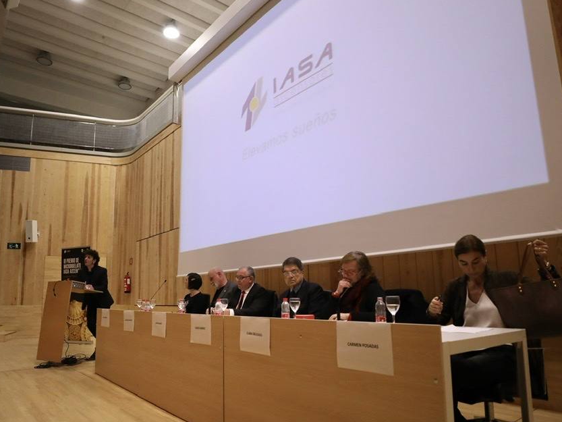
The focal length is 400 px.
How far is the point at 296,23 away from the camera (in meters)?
3.64

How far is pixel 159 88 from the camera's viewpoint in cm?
853

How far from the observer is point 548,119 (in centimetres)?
209

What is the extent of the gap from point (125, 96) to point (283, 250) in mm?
7195

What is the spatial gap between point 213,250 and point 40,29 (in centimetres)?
524

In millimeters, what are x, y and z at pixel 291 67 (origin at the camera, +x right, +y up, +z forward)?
(83, 1244, 3597)

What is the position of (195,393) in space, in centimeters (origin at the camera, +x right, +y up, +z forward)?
(-43, -92, 190)

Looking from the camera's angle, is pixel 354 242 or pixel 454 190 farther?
pixel 354 242

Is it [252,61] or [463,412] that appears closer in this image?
[463,412]

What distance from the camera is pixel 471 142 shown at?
2318mm

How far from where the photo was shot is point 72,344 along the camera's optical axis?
15.9 ft

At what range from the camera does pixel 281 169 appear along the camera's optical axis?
11.4 ft

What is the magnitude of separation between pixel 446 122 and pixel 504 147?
0.37 m

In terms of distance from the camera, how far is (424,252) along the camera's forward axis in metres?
2.64

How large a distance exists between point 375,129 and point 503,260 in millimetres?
1137

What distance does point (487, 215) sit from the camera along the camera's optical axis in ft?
7.30

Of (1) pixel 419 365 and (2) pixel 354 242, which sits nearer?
(1) pixel 419 365

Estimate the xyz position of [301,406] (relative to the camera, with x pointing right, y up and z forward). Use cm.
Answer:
(7, -68, 134)

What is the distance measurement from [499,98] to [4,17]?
676cm

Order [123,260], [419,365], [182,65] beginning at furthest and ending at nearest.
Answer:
[123,260]
[182,65]
[419,365]

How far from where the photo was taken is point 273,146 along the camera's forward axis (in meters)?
3.58

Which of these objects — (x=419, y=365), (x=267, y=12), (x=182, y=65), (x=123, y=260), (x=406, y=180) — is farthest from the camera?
(x=123, y=260)

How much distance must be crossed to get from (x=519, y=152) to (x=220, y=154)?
291 centimetres
